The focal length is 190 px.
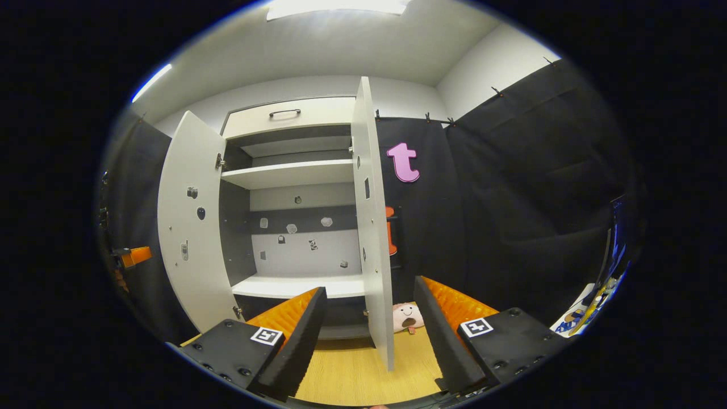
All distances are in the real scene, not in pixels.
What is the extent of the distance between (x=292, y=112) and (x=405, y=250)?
952 millimetres

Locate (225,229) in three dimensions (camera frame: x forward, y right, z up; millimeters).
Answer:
(515, -508, -86)

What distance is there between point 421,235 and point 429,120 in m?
0.964

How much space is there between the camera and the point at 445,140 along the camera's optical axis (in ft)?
3.636

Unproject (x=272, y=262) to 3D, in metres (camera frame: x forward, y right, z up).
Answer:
(0.737, -0.428, -0.282)

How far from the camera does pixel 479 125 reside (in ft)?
2.848

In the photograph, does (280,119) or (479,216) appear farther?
(479,216)

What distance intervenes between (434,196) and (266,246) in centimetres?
97.2

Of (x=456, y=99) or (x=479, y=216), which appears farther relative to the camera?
(x=456, y=99)

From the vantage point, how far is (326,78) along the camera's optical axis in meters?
1.807

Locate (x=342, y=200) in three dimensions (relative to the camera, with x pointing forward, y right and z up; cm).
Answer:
(81.1, -10.1, 4.4)

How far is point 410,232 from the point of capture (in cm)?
101.2

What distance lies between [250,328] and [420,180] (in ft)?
3.643

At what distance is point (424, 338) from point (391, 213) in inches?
29.75

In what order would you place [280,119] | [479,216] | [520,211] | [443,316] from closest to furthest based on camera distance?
[443,316]
[280,119]
[520,211]
[479,216]

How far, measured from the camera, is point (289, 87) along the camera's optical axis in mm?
1699

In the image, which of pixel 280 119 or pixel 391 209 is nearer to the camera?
pixel 280 119

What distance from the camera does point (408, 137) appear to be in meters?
1.106

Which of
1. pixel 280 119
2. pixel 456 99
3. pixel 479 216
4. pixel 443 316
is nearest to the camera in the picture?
pixel 443 316

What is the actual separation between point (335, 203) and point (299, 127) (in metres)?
0.405

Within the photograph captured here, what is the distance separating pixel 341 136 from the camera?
0.657 m

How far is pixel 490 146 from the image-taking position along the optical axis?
2.675ft

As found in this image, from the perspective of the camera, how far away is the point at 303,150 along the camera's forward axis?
0.764 m
